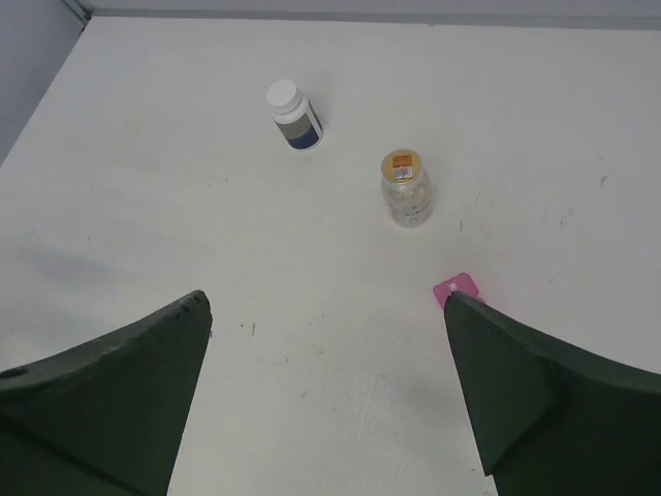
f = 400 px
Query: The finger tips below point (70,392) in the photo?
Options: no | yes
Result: no
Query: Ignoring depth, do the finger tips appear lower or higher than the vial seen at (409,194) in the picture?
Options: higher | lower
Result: lower
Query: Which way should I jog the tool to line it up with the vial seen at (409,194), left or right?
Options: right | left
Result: right
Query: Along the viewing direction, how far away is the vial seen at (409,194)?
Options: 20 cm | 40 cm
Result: 40 cm
